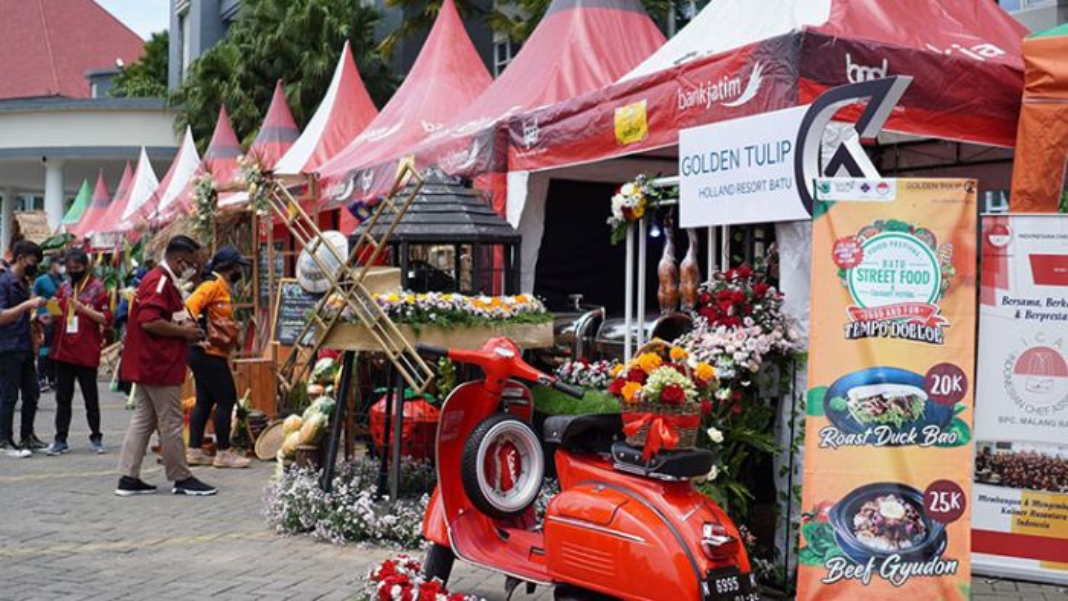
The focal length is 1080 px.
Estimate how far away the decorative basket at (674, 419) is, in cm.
456.6
